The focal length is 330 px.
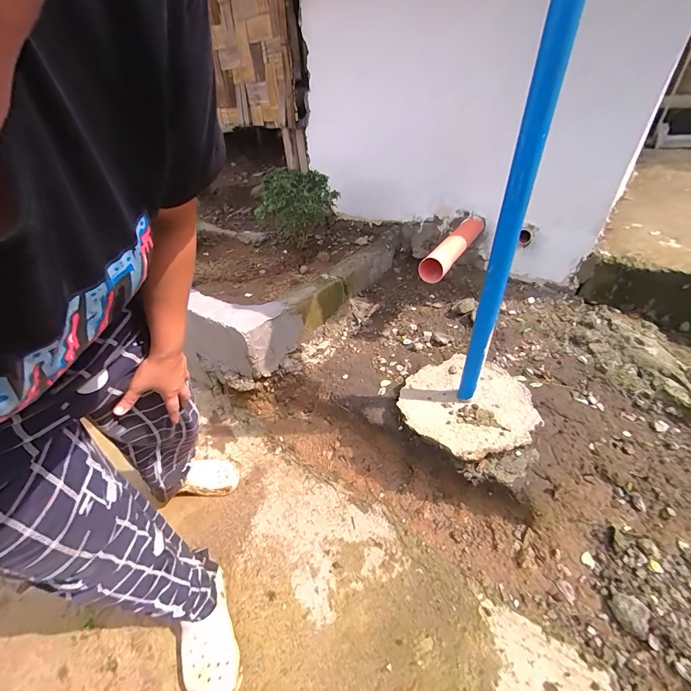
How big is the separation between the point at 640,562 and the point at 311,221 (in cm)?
144.1

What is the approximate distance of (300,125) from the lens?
1.599m

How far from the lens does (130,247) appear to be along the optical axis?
265mm

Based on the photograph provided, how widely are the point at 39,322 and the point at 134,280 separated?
0.094 metres

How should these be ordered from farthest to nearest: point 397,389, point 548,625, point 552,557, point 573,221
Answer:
point 573,221 → point 397,389 → point 552,557 → point 548,625

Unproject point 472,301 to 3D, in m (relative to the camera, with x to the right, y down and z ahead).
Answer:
(0.515, -0.176, 1.332)

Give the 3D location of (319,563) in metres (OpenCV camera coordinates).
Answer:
(-0.067, 0.559, 0.846)

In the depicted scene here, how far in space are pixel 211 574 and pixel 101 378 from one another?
0.599 meters

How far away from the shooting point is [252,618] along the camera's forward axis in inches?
30.09

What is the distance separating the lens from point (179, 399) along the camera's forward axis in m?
0.597

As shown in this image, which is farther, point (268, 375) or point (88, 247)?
point (268, 375)

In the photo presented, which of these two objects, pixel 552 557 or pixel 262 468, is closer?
pixel 552 557

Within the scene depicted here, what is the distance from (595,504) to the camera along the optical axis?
32.71 inches

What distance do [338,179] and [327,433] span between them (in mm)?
1250

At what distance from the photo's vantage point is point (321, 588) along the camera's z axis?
80.4 centimetres

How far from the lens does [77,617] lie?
0.787 meters

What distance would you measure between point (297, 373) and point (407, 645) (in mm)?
774

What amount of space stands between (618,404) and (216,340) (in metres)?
1.296

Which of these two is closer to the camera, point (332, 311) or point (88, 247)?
point (88, 247)

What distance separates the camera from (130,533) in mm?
560

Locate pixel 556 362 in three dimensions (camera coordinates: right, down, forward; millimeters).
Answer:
(709, 56, 1109)

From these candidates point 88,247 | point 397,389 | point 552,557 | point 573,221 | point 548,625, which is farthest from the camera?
point 573,221

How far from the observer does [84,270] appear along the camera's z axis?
0.231m
